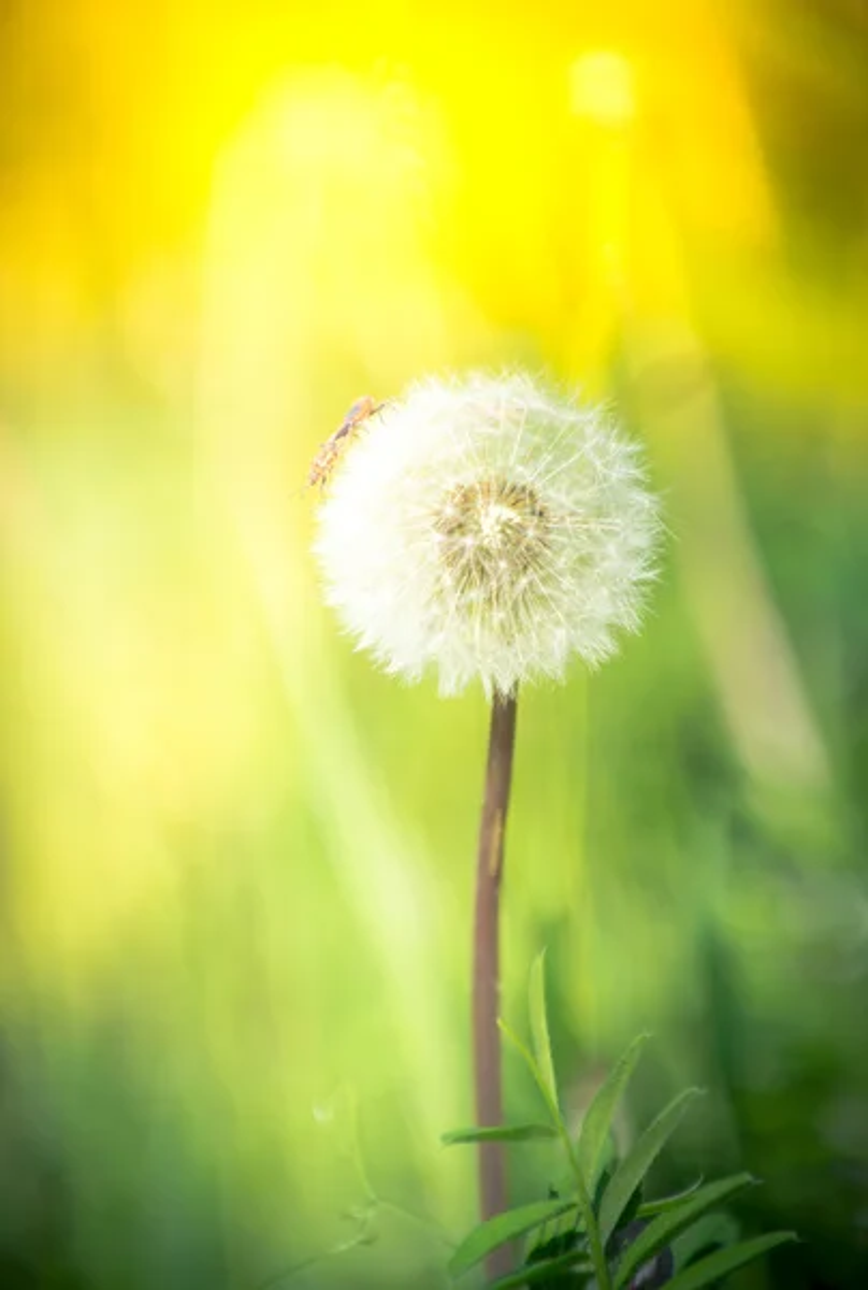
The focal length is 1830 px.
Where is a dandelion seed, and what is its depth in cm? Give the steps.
Pixel: (488, 534)
Opposite edges: (316, 547), (656, 517)
Span in pixels = √((656 - 316)² + (547 - 517)²) = 341 px
True span ≈ 4.4 cm
Distance from the camera = focal length × true span / span in pixels = 1830 × 4.4 / 341 = 23.6 cm
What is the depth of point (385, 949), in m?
0.250
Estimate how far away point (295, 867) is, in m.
0.250
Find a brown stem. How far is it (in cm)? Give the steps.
Pixel: (490, 966)
Opposite edges: (490, 1276), (495, 695)
Span in pixels = √((495 - 490)² + (1276 - 695)²) = 581 px
True span ≈ 7.8 cm
Distance from the camera = focal length × true span / span in pixels = 1830 × 7.8 / 581 = 24.6 cm
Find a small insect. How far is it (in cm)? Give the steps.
Pixel: (340, 441)
Opposite edges: (308, 486), (370, 396)
Span in pixels = √((370 - 308)² + (486 - 396)²) = 109 px
True span ≈ 1.5 cm
Distance from the camera = focal length × true span / span in pixels = 1830 × 1.5 / 109 = 25.2 cm
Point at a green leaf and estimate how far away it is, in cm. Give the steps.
Pixel: (641, 1162)
Opposite edges: (600, 1239), (688, 1088)
Span in pixels = √((688 - 600)² + (1239 - 1088)²) = 175 px
True span ≈ 2.2 cm
Distance from the camera = focal length × true span / span in pixels = 1830 × 2.2 / 175 = 23.0 cm
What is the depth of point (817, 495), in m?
0.249
